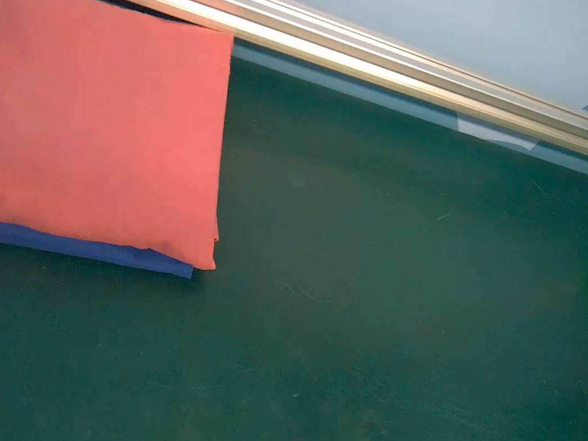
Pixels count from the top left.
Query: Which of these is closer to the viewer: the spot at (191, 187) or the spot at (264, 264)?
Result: The spot at (191, 187).
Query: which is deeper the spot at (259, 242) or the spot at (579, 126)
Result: The spot at (579, 126).
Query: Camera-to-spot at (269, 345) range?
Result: 12.3 in.
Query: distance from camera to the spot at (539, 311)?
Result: 16.9 in.
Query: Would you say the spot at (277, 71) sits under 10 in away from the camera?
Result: Nope.
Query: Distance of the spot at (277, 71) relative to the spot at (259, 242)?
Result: 8.1 in.
